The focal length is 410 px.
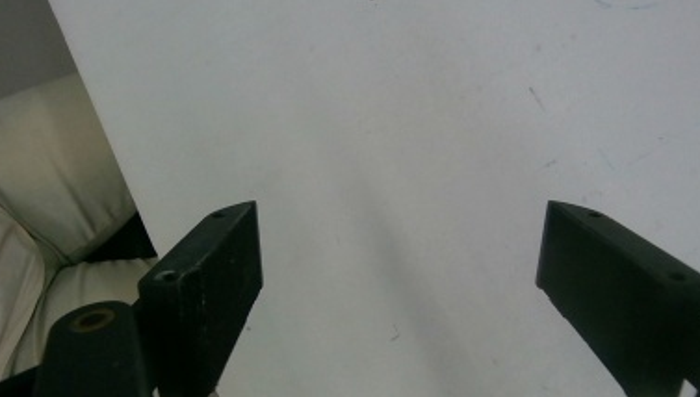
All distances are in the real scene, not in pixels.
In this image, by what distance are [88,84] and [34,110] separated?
20.2cm

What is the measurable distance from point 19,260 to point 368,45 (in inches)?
14.31

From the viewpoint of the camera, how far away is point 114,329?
0.063 meters

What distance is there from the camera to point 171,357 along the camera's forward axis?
70mm

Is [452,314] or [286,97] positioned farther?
[286,97]

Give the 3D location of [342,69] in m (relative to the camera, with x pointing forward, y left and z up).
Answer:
(0.246, 0.004, 0.078)

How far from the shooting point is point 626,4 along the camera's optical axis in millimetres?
235

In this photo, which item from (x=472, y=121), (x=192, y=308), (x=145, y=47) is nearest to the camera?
(x=192, y=308)

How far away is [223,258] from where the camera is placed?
0.268ft

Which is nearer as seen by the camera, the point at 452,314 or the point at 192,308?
the point at 192,308

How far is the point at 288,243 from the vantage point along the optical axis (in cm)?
22.9

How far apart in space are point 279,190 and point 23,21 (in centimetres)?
130.5

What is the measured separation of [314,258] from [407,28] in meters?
0.150

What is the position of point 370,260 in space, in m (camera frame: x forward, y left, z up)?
(0.223, -0.011, -0.034)

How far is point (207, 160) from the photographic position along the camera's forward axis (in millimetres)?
244

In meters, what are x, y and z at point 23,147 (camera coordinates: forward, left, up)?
(0.398, 0.315, 0.049)

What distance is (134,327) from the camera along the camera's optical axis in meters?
0.064

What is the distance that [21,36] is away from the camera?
1.110 m

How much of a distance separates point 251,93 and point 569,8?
0.199 metres

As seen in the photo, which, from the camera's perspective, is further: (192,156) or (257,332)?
(192,156)

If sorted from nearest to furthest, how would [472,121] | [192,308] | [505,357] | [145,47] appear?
[192,308] < [505,357] < [472,121] < [145,47]

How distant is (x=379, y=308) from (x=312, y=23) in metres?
0.178

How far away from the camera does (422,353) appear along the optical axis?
0.211m
